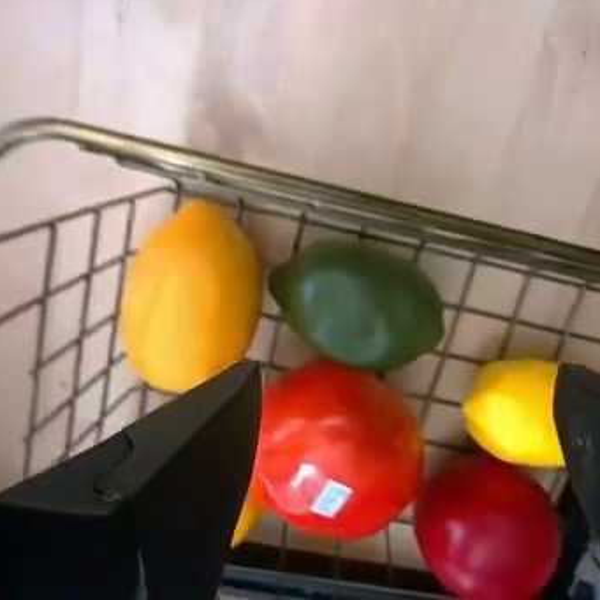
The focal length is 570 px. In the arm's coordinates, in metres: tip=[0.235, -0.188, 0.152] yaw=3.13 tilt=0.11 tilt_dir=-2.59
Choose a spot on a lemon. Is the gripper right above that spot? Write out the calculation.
Lemon: at (511, 421)
Going straight down, the gripper lands at: (334, 246)
Error right in the picture ~ 0.076 m
Error up in the picture ~ -0.076 m
Picture right, in the arm's axes = (cos(yaw), sin(yaw)) = (cos(3.13), sin(3.13)) = (-1.000, 0.012)
Picture up, in the arm's axes = (-sin(yaw), cos(yaw)) = (-0.012, -1.000)
Move = error right * picture right + error up * picture up = 0.076 * (-1.000, 0.012) + (-0.076) * (-0.012, -1.000) = (-0.075, 0.077) m
Target = tip + move = (0.235, -0.188) + (-0.075, 0.077) = (0.160, -0.111) m
Length of the move = sqrt((-0.075)**2 + 0.077**2) = 0.107 m
Lined up (within 0.02 m)? 0.107 >= 0.02, so no
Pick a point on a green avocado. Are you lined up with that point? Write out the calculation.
Green avocado: at (358, 300)
Going straight down, the gripper lands at: (334, 246)
Error right in the picture ~ 0.008 m
Error up in the picture ~ -0.019 m
Picture right, in the arm's axes = (cos(yaw), sin(yaw)) = (cos(3.13), sin(3.13)) = (-1.000, 0.012)
Picture up, in the arm's axes = (-sin(yaw), cos(yaw)) = (-0.012, -1.000)
Move = error right * picture right + error up * picture up = 0.008 * (-1.000, 0.012) + (-0.019) * (-0.012, -1.000) = (-0.008, 0.019) m
Target = tip + move = (0.235, -0.188) + (-0.008, 0.019) = (0.227, -0.169) m
Length of the move = sqrt((-0.008)**2 + 0.019**2) = 0.021 m
Lined up (within 0.02 m)? 0.021 >= 0.02, so no
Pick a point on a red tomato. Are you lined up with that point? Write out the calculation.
Red tomato: at (338, 460)
Going straight down, the gripper lands at: (334, 246)
Error right in the picture ~ -0.001 m
Error up in the picture ~ -0.081 m
Picture right, in the arm's axes = (cos(yaw), sin(yaw)) = (cos(3.13), sin(3.13)) = (-1.000, 0.012)
Picture up, in the arm's axes = (-sin(yaw), cos(yaw)) = (-0.012, -1.000)
Move = error right * picture right + error up * picture up = -0.001 * (-1.000, 0.012) + (-0.081) * (-0.012, -1.000) = (0.002, 0.081) m
Target = tip + move = (0.235, -0.188) + (0.002, 0.081) = (0.237, -0.107) m
Length of the move = sqrt(0.002**2 + 0.081**2) = 0.081 m
Lined up (within 0.02 m)? 0.081 >= 0.02, so no
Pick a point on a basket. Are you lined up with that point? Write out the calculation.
Basket: at (549, 300)
Going straight down, the gripper lands at: (334, 246)
Error right in the picture ~ 0.110 m
Error up in the picture ~ -0.037 m
Picture right, in the arm's axes = (cos(yaw), sin(yaw)) = (cos(3.13), sin(3.13)) = (-1.000, 0.012)
Picture up, in the arm's axes = (-sin(yaw), cos(yaw)) = (-0.012, -1.000)
Move = error right * picture right + error up * picture up = 0.110 * (-1.000, 0.012) + (-0.037) * (-0.012, -1.000) = (-0.110, 0.038) m
Target = tip + move = (0.235, -0.188) + (-0.110, 0.038) = (0.125, -0.150) m
Length of the move = sqrt((-0.110)**2 + 0.038**2) = 0.116 m
Lined up (within 0.02 m)? 0.116 >= 0.02, so no
